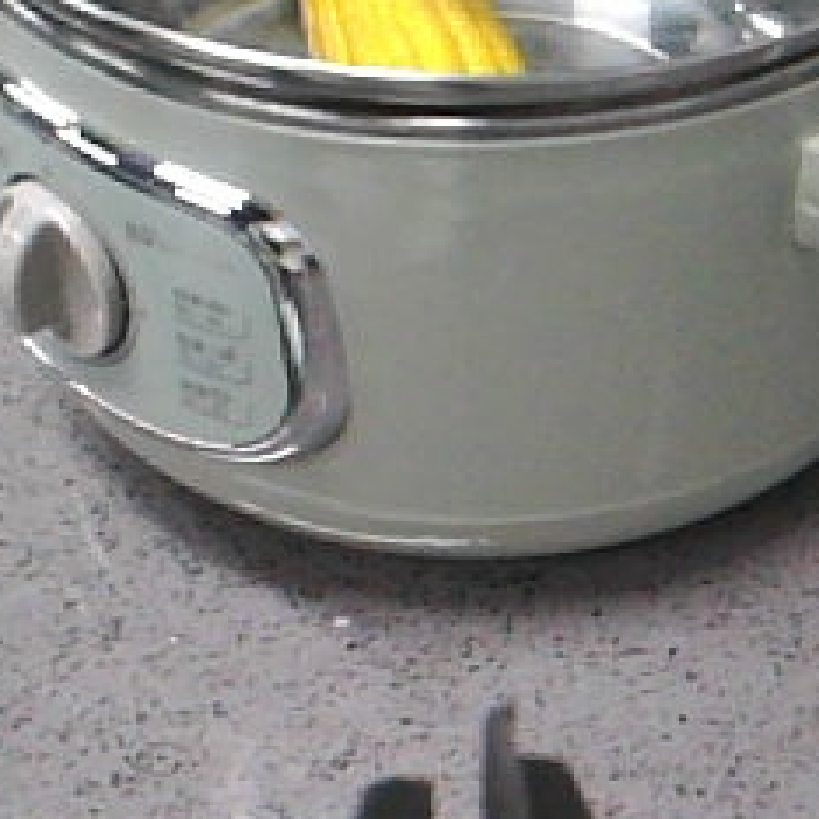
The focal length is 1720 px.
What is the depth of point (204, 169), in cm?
32.3
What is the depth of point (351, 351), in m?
0.339
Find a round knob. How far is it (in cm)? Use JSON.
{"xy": [50, 271], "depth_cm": 35.5}
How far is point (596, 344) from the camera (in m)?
0.339
